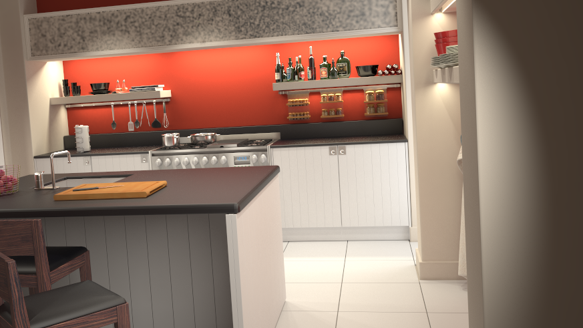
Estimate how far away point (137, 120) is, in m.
7.115
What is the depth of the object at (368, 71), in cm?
644.3
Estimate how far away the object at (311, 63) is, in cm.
648.4
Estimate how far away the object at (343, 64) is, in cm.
647.9
